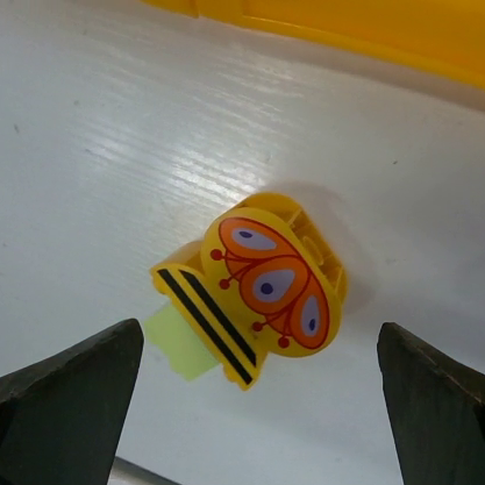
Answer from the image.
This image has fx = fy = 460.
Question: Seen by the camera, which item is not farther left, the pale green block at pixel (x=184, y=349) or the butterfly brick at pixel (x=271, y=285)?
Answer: The butterfly brick

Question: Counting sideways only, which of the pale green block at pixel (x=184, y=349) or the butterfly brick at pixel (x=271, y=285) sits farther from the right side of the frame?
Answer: The pale green block

